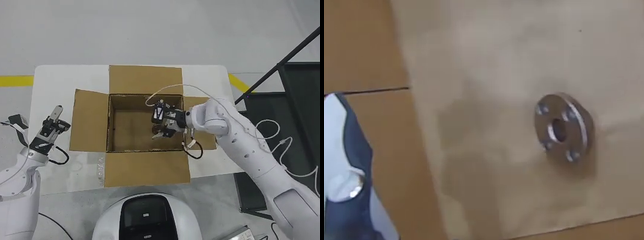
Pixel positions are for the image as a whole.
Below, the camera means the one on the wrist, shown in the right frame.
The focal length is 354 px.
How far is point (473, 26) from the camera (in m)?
0.288
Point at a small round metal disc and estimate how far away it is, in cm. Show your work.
Pixel: (564, 137)
Opposite edges: (564, 93), (564, 163)
Size in pixels = 163 - 93 = 70 px
Physical size ~ 5.3 cm
Depth = focal length * physical size / size in pixels = 354 * 5.3 / 70 = 26.8 cm
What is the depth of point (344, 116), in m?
0.098
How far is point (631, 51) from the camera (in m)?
0.283
